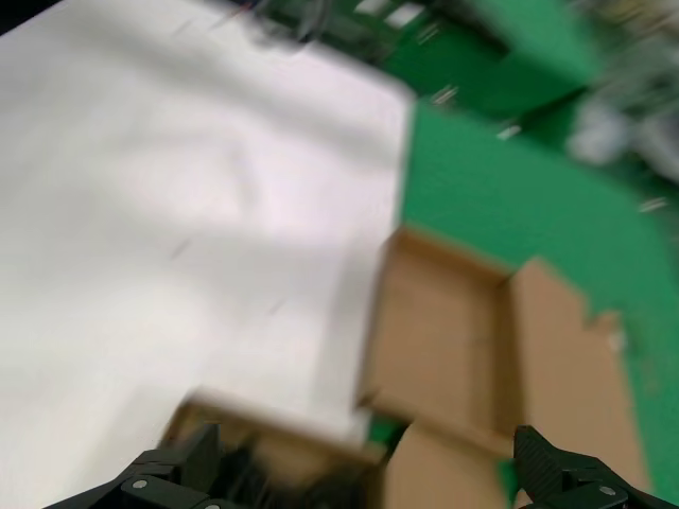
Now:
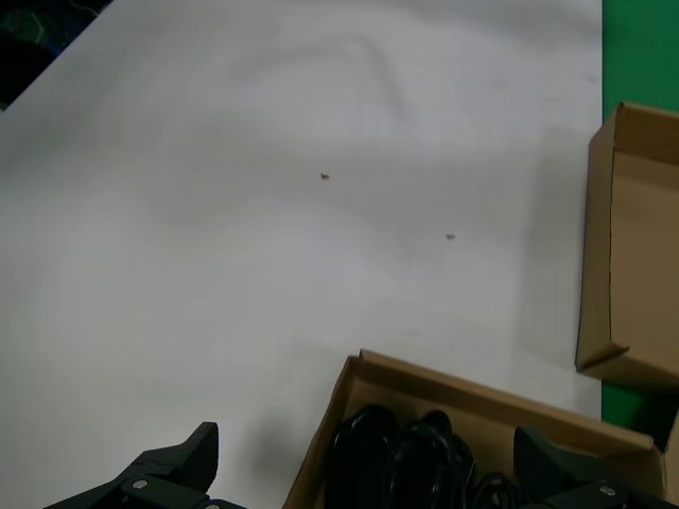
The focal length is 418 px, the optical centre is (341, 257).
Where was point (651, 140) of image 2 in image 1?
[420, 253]
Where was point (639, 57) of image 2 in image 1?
[424, 191]
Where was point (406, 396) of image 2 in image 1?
[227, 431]
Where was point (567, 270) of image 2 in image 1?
[355, 340]
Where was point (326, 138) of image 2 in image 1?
[187, 216]
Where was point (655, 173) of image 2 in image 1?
[422, 275]
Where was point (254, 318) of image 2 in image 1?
[104, 365]
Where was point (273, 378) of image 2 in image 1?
[115, 416]
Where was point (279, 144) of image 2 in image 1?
[145, 216]
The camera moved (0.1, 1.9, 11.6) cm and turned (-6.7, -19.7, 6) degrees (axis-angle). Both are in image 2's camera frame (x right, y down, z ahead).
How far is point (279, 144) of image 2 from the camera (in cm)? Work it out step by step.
In image 1: (145, 216)
Lens distortion: small
With the camera's turn undone = (145, 216) rotated by (6.7, 19.7, -6) degrees = (294, 184)
Disparity in y = 184 - 144 = 40 px
Pixels from centre = 184 - 257 = -73 px
Depth = (focal length * move down - pixels from centre * move ahead) / disparity = (418 * 1.9 - (-73) * 11.6) / 40 = (794.2 - (-846.8)) / 40 = 1641 / 40 = 41.0 cm
